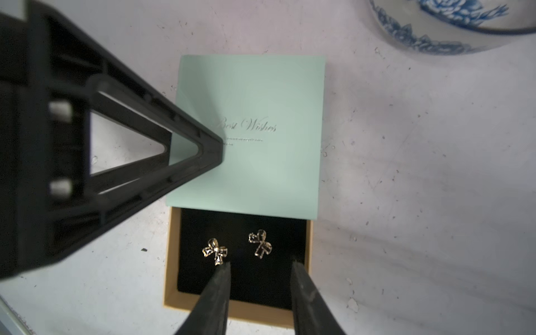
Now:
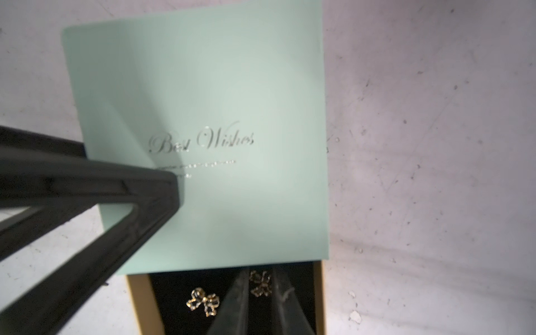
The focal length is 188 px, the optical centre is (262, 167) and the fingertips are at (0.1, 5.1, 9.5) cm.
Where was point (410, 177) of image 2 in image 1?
[392, 179]
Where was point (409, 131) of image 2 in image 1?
[387, 145]
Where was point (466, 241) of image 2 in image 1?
[445, 238]
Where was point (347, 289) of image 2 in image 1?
[345, 275]
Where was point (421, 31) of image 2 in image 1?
[390, 79]
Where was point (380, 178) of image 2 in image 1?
[367, 178]
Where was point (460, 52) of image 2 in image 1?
[419, 93]
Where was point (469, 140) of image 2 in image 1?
[435, 154]
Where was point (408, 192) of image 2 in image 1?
[391, 191]
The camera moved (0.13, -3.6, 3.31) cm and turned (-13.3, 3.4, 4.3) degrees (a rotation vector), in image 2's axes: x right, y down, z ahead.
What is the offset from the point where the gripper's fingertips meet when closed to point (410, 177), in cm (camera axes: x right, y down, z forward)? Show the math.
Match in image 1: (392, 179)
Lens distortion: small
Corrected for the turn = (392, 179) rotated by (13.3, -3.4, -4.3) degrees = (377, 126)
Shift in y = 126 - 177 = -51 px
Pixels from centre = 126 - 167 = -41 px
Depth = (focal length · move down - pixels from centre · move ahead) / shift = (188 · (-3.6) - (-41) · 3.31) / (-51) = (-676.8 - (-135.71)) / (-51) = -541.09 / (-51) = 10.6 cm
Right of the camera = (x - centre x) · depth / focal length = (410 - 262) · 10.6 / 188 = 8.3 cm
Down from the camera = (y - centre y) · depth / focal length = (177 - 167) · 10.6 / 188 = 0.6 cm
Offset = (right, down, depth) - fingertips = (8.3, 0.6, 10.6) - (0.1, 5.1, 9.5) = (8.2, -4.5, 1.1) cm
Between the fingers? no
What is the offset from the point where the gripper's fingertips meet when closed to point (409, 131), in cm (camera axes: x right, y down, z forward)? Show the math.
Match in image 1: (387, 145)
Lens distortion: small
Corrected for the turn = (387, 145) rotated by (13.3, -3.4, -4.3) degrees = (375, 91)
Shift in y = 91 - 131 = -40 px
Pixels from centre = 91 - 167 = -76 px
Depth = (focal length · move down - pixels from centre · move ahead) / shift = (188 · (-3.6) - (-76) · 3.31) / (-40) = (-676.8 - (-251.56)) / (-40) = -425.24 / (-40) = 10.6 cm
Right of the camera = (x - centre x) · depth / focal length = (409 - 262) · 10.6 / 188 = 8.3 cm
Down from the camera = (y - centre y) · depth / focal length = (131 - 167) · 10.6 / 188 = -2.0 cm
Offset = (right, down, depth) - fingertips = (8.3, -2.0, 10.6) - (0.1, 5.1, 9.5) = (8.2, -7.1, 1.1) cm
Between the fingers? no
